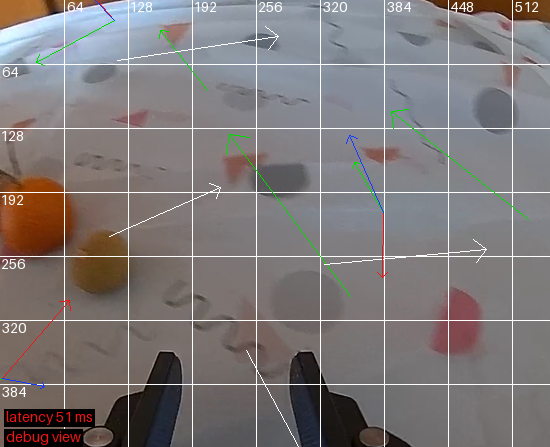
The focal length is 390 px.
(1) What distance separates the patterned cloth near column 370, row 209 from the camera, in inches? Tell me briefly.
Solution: Depth: 7.7 inches.
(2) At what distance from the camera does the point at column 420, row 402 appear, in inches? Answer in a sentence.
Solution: Its depth is about 5.1 inches.
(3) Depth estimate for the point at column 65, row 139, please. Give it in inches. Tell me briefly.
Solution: 9.5 inches.
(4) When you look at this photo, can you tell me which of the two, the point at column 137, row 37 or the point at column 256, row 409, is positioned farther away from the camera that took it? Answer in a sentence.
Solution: The point at column 137, row 37 is the farther one.
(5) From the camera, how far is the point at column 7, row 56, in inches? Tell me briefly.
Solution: 13.7 inches or so.
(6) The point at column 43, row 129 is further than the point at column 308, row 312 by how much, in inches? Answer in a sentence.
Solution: That's about 3.7 inches.
